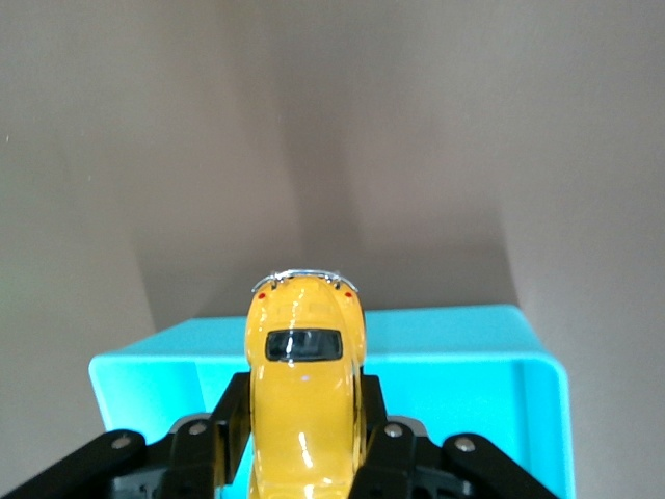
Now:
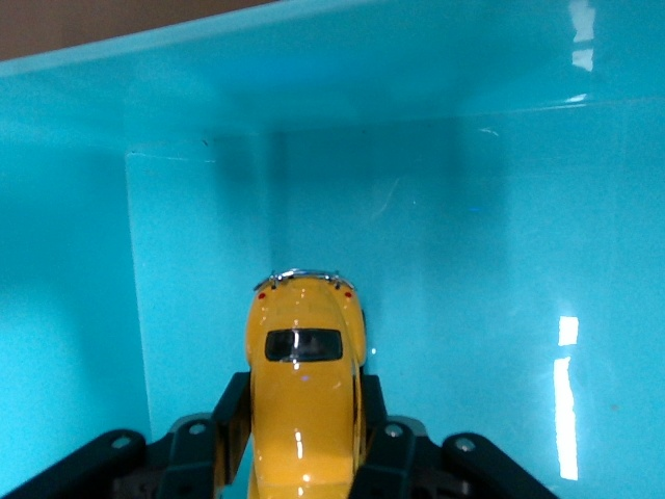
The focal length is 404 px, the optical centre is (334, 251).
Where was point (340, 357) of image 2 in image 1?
moved
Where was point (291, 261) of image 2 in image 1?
hidden
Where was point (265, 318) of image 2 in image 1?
moved
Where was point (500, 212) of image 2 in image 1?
hidden
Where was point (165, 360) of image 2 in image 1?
hidden
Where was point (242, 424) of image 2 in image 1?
on the gripper
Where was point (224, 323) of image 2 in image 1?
hidden
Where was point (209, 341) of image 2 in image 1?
hidden
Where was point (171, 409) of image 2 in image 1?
hidden
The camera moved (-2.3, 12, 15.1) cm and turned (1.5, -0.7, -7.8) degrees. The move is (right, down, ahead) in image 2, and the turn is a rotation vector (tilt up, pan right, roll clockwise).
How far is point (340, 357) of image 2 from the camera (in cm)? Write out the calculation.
Match in image 1: it moved, so can't triangulate
Depth ~ 14.3 cm
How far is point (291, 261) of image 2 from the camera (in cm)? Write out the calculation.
Match in image 1: hidden, so can't triangulate
Depth ~ 21.3 cm
